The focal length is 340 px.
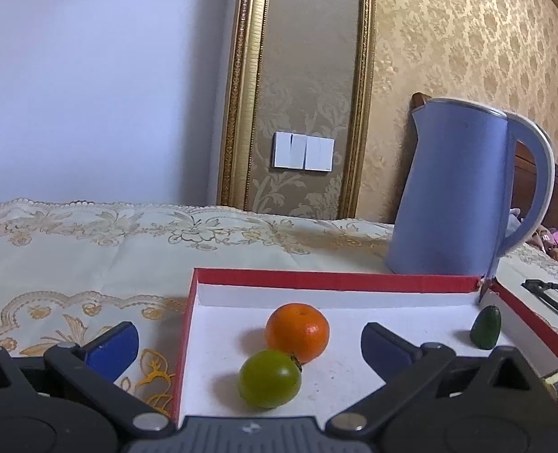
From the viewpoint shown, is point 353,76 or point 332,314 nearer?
point 332,314

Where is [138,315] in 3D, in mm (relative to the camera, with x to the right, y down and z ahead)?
(-114, 72, 252)

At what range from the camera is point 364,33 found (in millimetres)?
843

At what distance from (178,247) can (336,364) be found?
246 millimetres

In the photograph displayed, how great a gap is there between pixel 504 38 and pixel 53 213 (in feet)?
6.245

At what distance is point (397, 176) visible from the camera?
1.110m

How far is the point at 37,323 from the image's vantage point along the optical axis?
0.688ft

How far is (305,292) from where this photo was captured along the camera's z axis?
29.6 cm

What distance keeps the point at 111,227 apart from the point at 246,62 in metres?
0.518

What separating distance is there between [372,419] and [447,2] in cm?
148.6

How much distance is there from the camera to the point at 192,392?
182mm

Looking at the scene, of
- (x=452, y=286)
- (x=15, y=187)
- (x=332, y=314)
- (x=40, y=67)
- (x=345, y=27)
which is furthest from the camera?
(x=345, y=27)

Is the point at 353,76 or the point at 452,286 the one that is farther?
the point at 353,76

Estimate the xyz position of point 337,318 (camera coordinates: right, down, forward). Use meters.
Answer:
(0.052, 0.080, 0.286)

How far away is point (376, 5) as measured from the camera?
0.893 m

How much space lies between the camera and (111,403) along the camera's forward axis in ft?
0.202

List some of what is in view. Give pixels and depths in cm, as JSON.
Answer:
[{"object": "orange", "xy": [298, 332], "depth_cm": 21.4}, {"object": "dark green fruit", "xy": [486, 327], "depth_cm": 25.6}]

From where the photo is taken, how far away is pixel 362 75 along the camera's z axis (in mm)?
878
